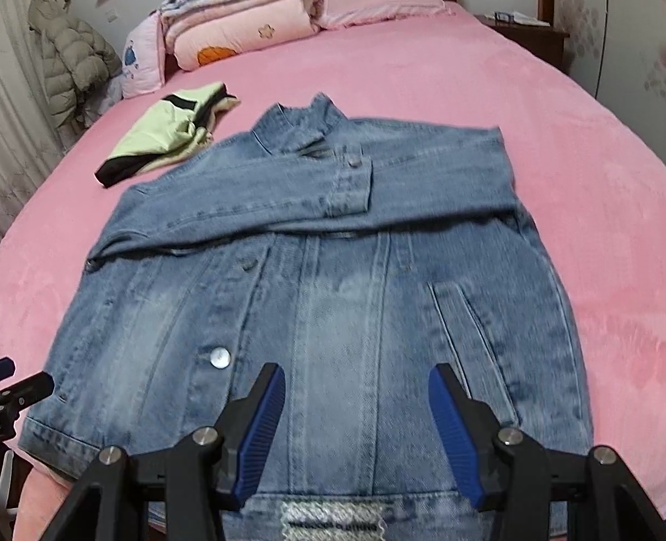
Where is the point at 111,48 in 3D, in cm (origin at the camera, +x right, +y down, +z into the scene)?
(-143.8, -141.7, 145.1)

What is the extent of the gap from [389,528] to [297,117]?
1.943 ft

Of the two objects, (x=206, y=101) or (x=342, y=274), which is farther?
(x=206, y=101)

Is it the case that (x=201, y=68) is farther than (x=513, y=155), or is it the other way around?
(x=201, y=68)

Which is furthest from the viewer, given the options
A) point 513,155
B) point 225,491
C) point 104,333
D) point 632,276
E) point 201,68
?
point 201,68

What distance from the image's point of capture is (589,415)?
0.509ft

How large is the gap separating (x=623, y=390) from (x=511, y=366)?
94 mm

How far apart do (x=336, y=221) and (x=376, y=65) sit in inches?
23.66

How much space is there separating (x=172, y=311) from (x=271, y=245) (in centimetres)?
11.9

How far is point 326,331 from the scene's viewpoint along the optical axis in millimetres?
249

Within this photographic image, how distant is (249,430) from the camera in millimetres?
79

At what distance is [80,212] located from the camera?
570 mm

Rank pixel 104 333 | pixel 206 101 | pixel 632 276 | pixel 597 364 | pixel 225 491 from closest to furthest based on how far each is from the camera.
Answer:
pixel 225 491, pixel 597 364, pixel 632 276, pixel 104 333, pixel 206 101

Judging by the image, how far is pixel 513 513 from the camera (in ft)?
0.15

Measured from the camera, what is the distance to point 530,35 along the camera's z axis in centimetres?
115.0

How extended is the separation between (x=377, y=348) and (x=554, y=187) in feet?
0.91

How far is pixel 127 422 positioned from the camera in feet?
0.74

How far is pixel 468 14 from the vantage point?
1145 millimetres

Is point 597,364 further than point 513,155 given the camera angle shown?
No

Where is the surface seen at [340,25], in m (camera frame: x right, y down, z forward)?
(0.014, -1.102, 1.230)

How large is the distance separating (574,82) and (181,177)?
852mm

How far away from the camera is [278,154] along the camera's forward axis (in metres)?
0.47

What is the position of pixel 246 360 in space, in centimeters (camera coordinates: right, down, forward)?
(-6.6, 6.8, 24.4)
